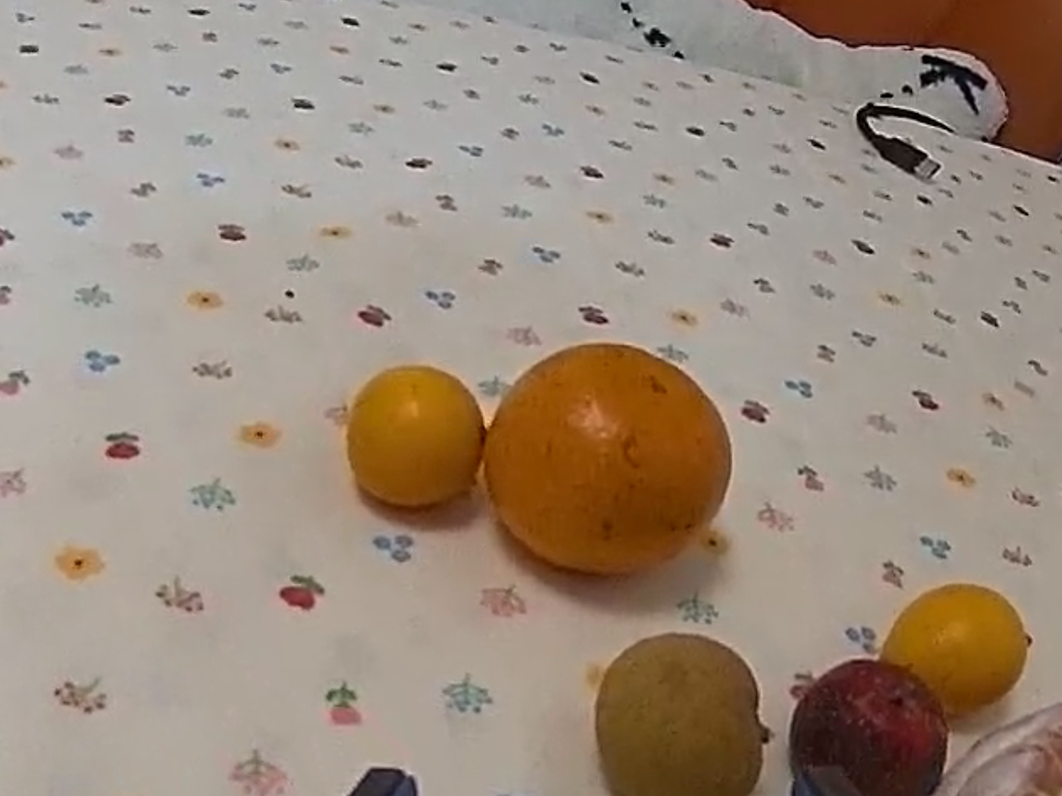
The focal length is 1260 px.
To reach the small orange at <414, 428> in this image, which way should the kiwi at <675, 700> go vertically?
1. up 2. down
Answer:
1.
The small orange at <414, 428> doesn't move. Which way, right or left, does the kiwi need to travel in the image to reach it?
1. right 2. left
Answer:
2.
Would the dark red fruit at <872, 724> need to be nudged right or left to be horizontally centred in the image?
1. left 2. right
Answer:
1.
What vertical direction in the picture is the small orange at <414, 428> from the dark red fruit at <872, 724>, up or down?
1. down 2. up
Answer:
2.
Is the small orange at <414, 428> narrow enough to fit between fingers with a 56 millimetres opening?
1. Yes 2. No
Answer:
1.
